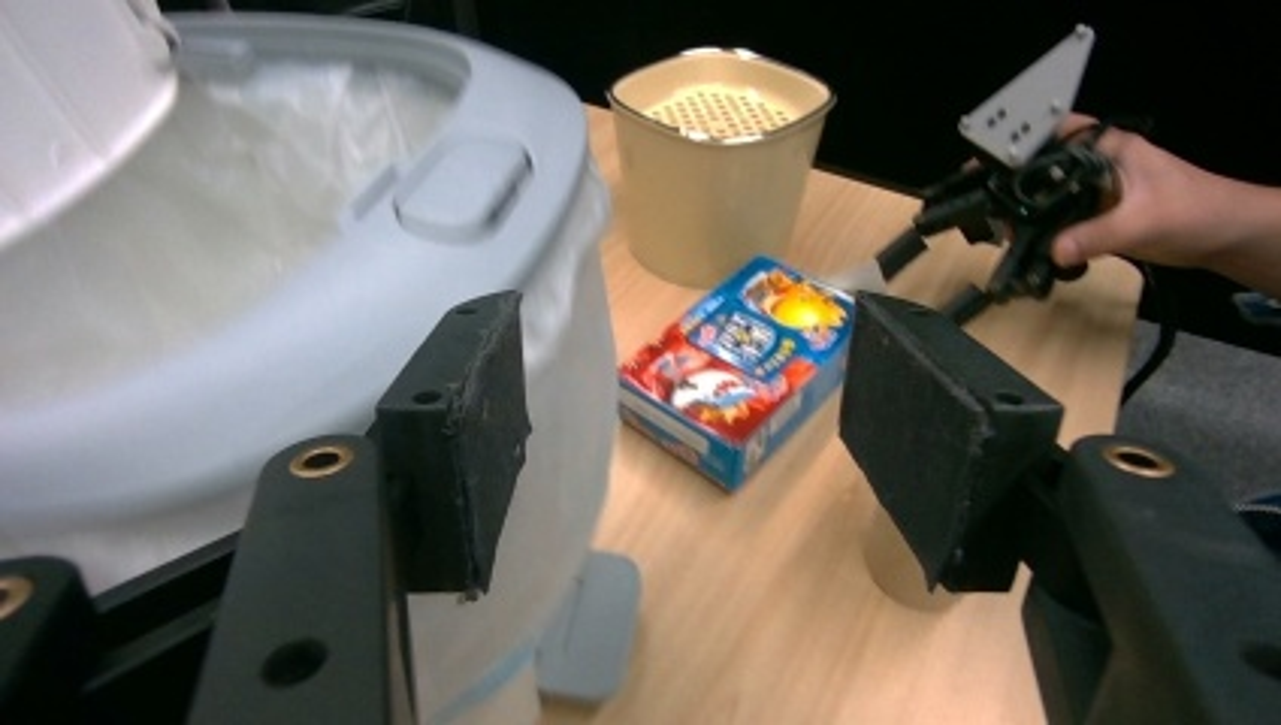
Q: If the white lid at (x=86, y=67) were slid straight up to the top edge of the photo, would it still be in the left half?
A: yes
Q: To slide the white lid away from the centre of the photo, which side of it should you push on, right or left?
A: right
